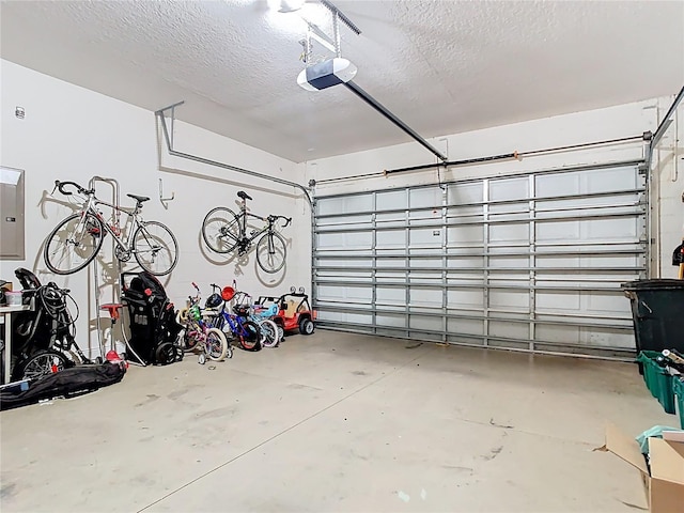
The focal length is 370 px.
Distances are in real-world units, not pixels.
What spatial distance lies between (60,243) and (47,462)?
102 inches

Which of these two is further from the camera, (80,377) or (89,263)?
(89,263)

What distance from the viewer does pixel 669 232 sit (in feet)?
13.8

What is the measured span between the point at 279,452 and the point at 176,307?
3428 mm

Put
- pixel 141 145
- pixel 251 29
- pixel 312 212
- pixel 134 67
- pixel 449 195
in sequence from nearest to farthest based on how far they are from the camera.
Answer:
pixel 251 29 < pixel 134 67 < pixel 141 145 < pixel 449 195 < pixel 312 212

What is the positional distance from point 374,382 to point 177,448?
1893mm

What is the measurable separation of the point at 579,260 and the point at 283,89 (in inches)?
166

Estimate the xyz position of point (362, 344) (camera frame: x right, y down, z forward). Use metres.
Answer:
(0.31, 1.30, 5.51)

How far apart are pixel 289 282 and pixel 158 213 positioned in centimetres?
275

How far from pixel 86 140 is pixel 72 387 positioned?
8.88 ft

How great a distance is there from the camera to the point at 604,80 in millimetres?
3951

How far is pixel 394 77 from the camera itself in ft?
12.9

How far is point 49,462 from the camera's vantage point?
2.17m

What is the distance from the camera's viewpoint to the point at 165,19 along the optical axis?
9.80ft

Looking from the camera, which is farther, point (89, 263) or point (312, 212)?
point (312, 212)

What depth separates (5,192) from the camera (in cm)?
360

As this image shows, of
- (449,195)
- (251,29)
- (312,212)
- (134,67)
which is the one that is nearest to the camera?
(251,29)

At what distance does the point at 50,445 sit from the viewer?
7.77 feet

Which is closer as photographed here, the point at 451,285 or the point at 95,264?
the point at 95,264

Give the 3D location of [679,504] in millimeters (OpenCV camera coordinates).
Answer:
(1429, 1053, 1582)

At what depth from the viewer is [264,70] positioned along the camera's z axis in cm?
375

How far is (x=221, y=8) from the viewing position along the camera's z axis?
2832mm

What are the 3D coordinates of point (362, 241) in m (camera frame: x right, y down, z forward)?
(0.36, -0.27, 6.50)
